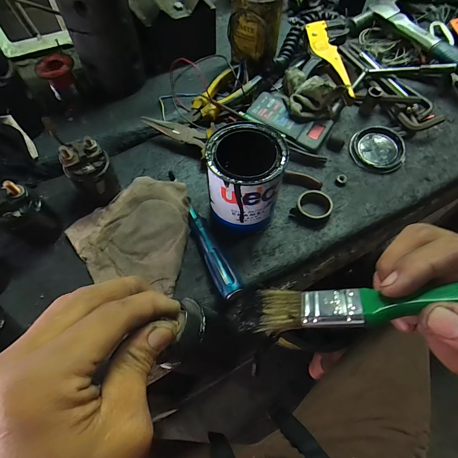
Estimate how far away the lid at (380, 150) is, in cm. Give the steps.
Opposite edges: (348, 149), (405, 149)
True span across the line of sight ~ 8.2 cm
Apparent span = 405 - 348 = 57 px
Focal length ~ 280 px
Depth = focal length * true span / apparent span = 280 * 8.2 / 57 = 40.3 cm
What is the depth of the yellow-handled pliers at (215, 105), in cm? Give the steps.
Opposite edges: (189, 120), (262, 77)
True span across the line of sight ~ 12.8 cm
Apparent span = sqrt((262 - 189)**2 + (120 - 77)**2) = 85 px
Depth = focal length * true span / apparent span = 280 * 12.8 / 85 = 42.2 cm
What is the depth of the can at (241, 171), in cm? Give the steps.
Opposite edges: (246, 121), (246, 234)
True span across the line of sight ~ 12.9 cm
Apparent span = 234 - 121 = 113 px
Depth = focal length * true span / apparent span = 280 * 12.9 / 113 = 32.0 cm
